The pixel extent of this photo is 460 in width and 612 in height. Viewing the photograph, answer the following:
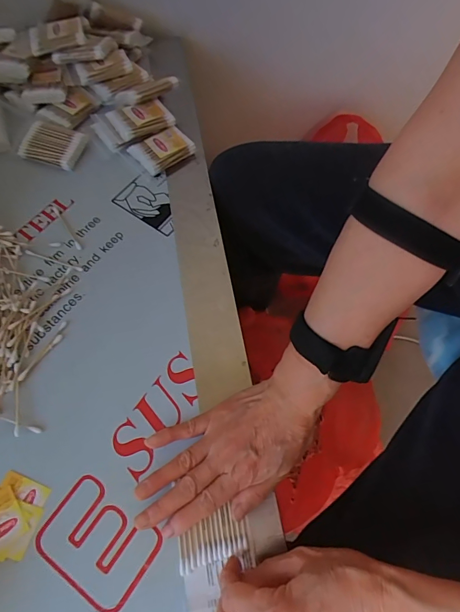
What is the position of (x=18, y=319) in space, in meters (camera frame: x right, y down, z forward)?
(-0.217, 0.014, 0.397)

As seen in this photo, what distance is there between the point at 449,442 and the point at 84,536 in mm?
326

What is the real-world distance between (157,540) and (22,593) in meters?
0.11

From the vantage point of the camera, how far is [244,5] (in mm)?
589

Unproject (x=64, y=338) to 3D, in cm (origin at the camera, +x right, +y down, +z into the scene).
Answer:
(-17.1, 3.3, 40.1)

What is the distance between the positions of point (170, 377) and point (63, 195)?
0.27 metres

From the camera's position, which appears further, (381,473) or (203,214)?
(203,214)

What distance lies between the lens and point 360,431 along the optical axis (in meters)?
0.58

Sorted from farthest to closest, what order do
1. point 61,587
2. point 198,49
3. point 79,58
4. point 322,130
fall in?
1. point 322,130
2. point 198,49
3. point 79,58
4. point 61,587

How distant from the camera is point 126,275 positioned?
441 mm

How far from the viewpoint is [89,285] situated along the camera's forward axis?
429 mm

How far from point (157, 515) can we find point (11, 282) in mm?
287

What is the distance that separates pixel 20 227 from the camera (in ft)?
1.51

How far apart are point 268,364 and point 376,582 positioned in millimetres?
467

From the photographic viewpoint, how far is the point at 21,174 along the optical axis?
1.592 feet

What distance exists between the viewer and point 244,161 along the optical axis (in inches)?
19.29

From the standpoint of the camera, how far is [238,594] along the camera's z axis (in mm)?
266

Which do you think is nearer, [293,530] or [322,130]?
[293,530]

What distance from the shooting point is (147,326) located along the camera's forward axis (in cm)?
43.6

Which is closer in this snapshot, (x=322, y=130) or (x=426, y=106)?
(x=426, y=106)

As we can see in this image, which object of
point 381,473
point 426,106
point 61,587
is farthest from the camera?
point 381,473

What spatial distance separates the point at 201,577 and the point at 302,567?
0.315 feet

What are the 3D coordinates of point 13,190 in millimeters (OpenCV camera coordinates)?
(-261, -139, 467)
